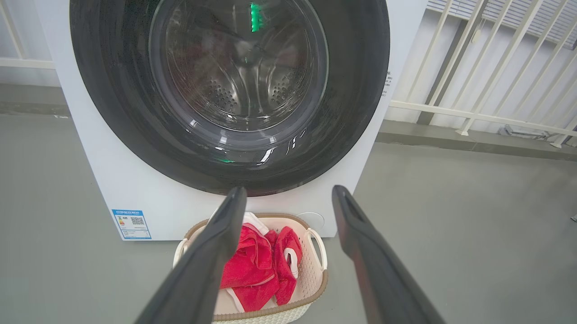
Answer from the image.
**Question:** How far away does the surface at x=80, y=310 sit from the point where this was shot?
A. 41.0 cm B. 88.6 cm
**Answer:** A. 41.0 cm

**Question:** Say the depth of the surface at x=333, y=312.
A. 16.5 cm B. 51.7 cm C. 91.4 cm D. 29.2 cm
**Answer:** B. 51.7 cm

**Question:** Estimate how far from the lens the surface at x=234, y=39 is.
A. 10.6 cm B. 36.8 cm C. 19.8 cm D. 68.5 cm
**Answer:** B. 36.8 cm

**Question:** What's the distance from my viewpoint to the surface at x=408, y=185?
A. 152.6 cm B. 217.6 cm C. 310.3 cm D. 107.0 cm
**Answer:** D. 107.0 cm

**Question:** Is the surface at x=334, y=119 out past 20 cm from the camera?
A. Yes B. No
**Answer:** A. Yes

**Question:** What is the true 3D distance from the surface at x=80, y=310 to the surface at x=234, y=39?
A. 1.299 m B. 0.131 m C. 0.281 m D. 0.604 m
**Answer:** D. 0.604 m

